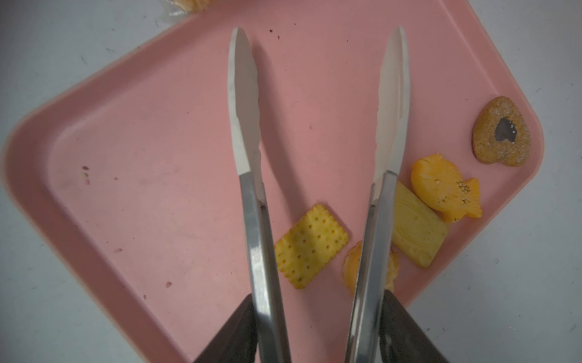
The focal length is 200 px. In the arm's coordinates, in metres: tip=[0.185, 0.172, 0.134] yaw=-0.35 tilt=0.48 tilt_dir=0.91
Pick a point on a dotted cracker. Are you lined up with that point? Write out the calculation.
Dotted cracker: pixel (310, 245)
Spot straight below the gripper: (293, 253)
Error right in the image ≈ 0.014 m
Error up in the image ≈ 0.006 m
Image right, in the arm's axes = (cos(yaw), sin(yaw)) = (cos(-0.35), sin(-0.35)) = (0.939, -0.343)
Image up, in the arm's axes = (-sin(yaw), cos(yaw)) = (0.343, 0.939)
Move = error right × image right + error up × image up = 0.014 × (0.939, -0.343) + 0.006 × (0.343, 0.939) = (0.015, 0.001) m
New position = tip + move = (0.185, 0.172) + (0.015, 0.001) = (0.200, 0.173) m
Distance to move = √(0.015² + 0.001²) = 0.015 m
Lined up (within 0.02 m)? 0.015 < 0.02, so yes
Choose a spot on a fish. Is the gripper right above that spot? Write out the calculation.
Fish: pixel (444, 185)
Spot straight below the gripper: (293, 253)
Error right in the image ≈ 0.133 m
Error up in the image ≈ 0.053 m
Image right, in the arm's axes = (cos(yaw), sin(yaw)) = (cos(-0.35), sin(-0.35)) = (0.939, -0.343)
Image up, in the arm's axes = (-sin(yaw), cos(yaw)) = (0.343, 0.939)
Move = error right × image right + error up × image up = 0.133 × (0.939, -0.343) + 0.053 × (0.343, 0.939) = (0.143, 0.004) m
New position = tip + move = (0.185, 0.172) + (0.143, 0.004) = (0.328, 0.176) m
Distance to move = √(0.143² + 0.004²) = 0.143 m
Lined up (within 0.02 m)? 0.143 ≥ 0.02, so no
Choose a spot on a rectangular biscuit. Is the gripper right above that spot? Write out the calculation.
Rectangular biscuit: pixel (416, 229)
Spot straight below the gripper: (293, 253)
Error right in the image ≈ 0.105 m
Error up in the image ≈ 0.017 m
Image right, in the arm's axes = (cos(yaw), sin(yaw)) = (cos(-0.35), sin(-0.35)) = (0.939, -0.343)
Image up, in the arm's axes = (-sin(yaw), cos(yaw)) = (0.343, 0.939)
Move = error right × image right + error up × image up = 0.105 × (0.939, -0.343) + 0.017 × (0.343, 0.939) = (0.104, -0.020) m
New position = tip + move = (0.185, 0.172) + (0.104, -0.020) = (0.289, 0.152) m
Distance to move = √(0.104² + (-0.020)²) = 0.106 m
Lined up (within 0.02 m)? 0.106 ≥ 0.02, so no
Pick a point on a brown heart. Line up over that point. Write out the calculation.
Brown heart: pixel (500, 131)
Spot straight below the gripper: (293, 253)
Error right in the image ≈ 0.214 m
Error up in the image ≈ 0.105 m
Image right, in the arm's axes = (cos(yaw), sin(yaw)) = (cos(-0.35), sin(-0.35)) = (0.939, -0.343)
Image up, in the arm's axes = (-sin(yaw), cos(yaw)) = (0.343, 0.939)
Move = error right × image right + error up × image up = 0.214 × (0.939, -0.343) + 0.105 × (0.343, 0.939) = (0.237, 0.025) m
New position = tip + move = (0.185, 0.172) + (0.237, 0.025) = (0.422, 0.197) m
Distance to move = √(0.237² + 0.025²) = 0.238 m
Lined up already (within 0.02 m)? 0.238 ≥ 0.02, so no
